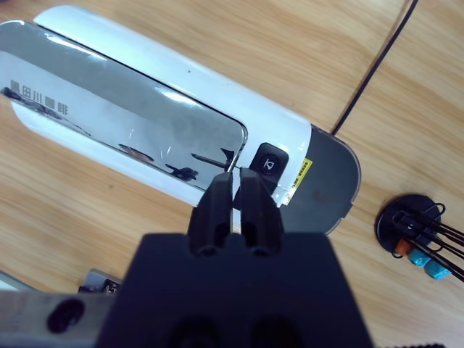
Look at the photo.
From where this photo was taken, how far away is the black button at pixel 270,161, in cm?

It's 13.2 centimetres away.

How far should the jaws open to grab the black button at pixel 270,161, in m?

I'd put it at 0.011 metres.

